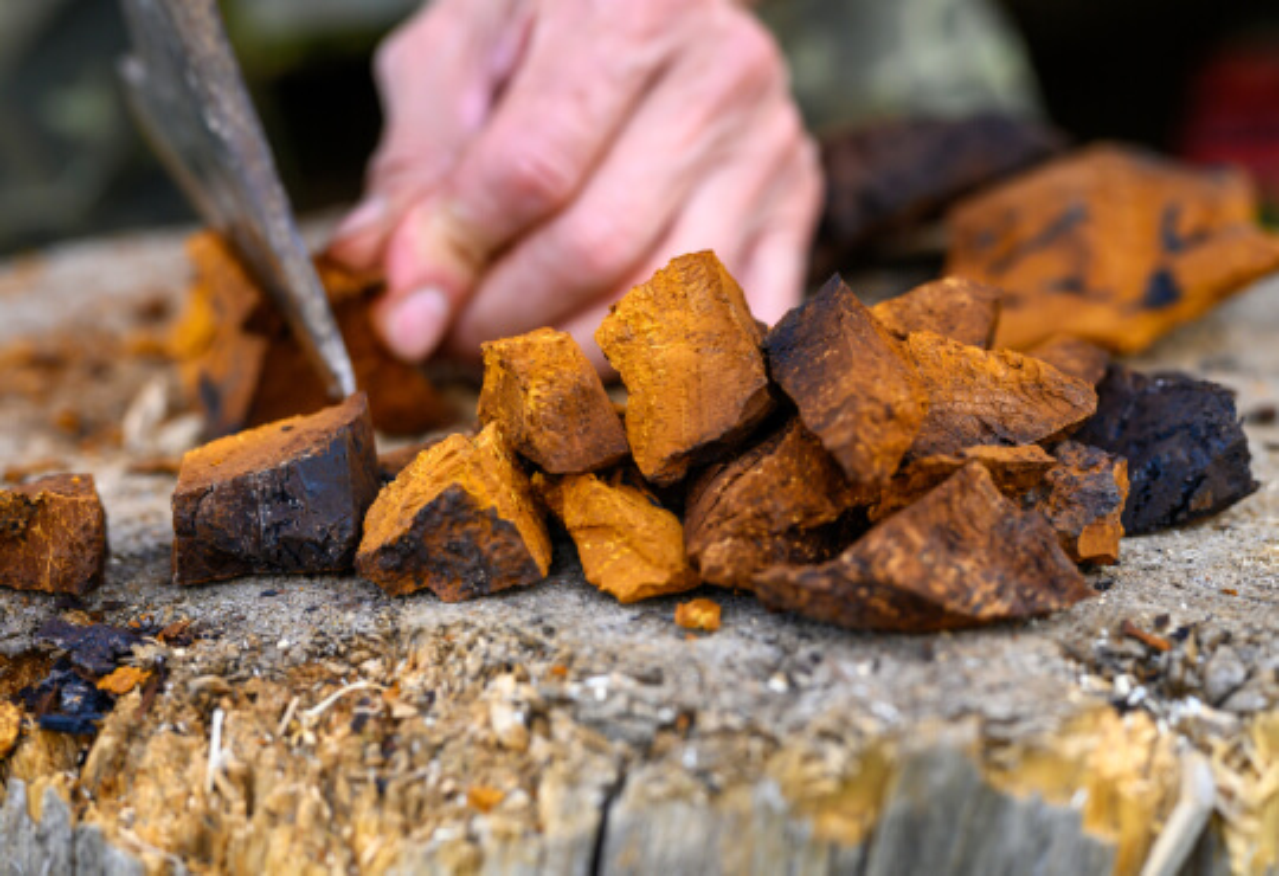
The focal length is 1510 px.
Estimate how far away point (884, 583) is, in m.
0.245
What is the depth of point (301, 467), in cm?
28.4
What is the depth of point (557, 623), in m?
0.265
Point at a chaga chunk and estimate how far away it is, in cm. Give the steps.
Location: (939, 567)
Edges: (756, 593), (1059, 548)
Apparent span = sqrt((1059 - 756)**2 + (593 - 548)**2) = 306 px
Actual span ~ 5.1 cm
Depth = focal length * actual span / apparent span = 1510 * 5.1 / 306 = 25.2 cm
